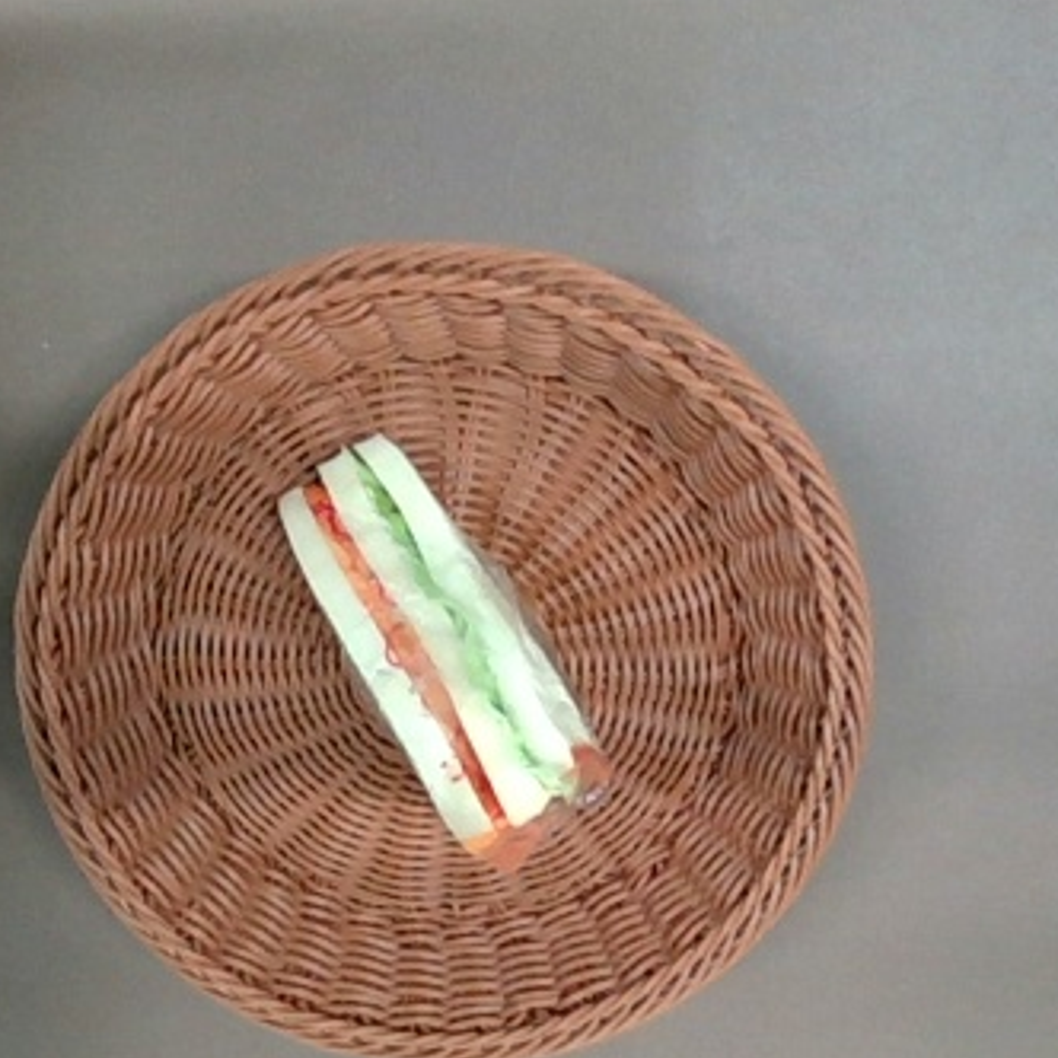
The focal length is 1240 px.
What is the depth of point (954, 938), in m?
0.51
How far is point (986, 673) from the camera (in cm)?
47.7
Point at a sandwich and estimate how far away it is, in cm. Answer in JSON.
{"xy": [441, 651], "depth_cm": 37.4}
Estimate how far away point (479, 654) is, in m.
0.37
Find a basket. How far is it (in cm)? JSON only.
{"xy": [183, 871], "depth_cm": 46.8}
